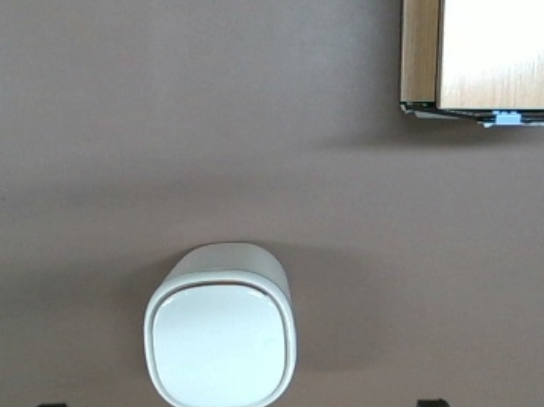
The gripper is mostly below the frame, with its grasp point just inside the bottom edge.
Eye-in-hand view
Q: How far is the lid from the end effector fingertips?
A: 37.1 centimetres in a straight line.
